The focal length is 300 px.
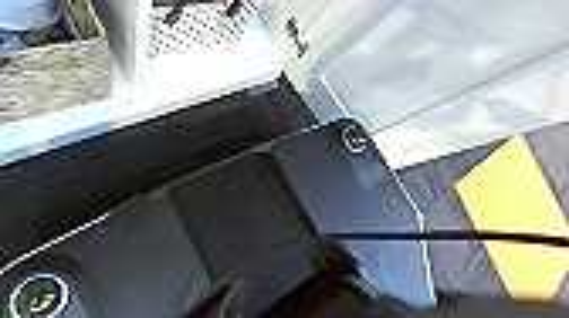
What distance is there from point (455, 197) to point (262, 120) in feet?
2.544

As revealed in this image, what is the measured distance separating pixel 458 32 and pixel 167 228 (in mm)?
551

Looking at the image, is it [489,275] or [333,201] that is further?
[489,275]

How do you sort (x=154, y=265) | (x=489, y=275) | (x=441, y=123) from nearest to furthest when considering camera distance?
(x=154, y=265), (x=441, y=123), (x=489, y=275)

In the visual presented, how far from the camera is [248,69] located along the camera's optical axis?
2.584ft

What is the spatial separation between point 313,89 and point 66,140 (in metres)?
0.572

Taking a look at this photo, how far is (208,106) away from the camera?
800 millimetres

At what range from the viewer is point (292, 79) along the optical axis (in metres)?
0.831

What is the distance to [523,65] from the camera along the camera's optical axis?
45.6cm

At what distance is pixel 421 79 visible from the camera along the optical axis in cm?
58.2

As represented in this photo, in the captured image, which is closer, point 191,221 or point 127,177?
point 191,221

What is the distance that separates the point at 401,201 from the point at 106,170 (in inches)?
24.58

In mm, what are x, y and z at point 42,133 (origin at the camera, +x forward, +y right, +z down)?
(560, -441, -63)

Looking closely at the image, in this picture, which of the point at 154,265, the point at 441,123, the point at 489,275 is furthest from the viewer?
the point at 489,275

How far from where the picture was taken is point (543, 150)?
1.403 meters

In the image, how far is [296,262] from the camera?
510 millimetres

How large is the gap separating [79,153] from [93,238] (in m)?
0.330

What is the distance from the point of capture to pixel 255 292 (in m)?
0.466

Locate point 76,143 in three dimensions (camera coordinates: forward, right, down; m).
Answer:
(0.639, -0.431, -0.050)

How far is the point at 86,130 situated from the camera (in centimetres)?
61.2

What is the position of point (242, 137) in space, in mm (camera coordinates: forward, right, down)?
(827, -104, -83)

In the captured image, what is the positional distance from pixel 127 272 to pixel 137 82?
0.368m

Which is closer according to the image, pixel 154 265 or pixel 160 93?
pixel 154 265
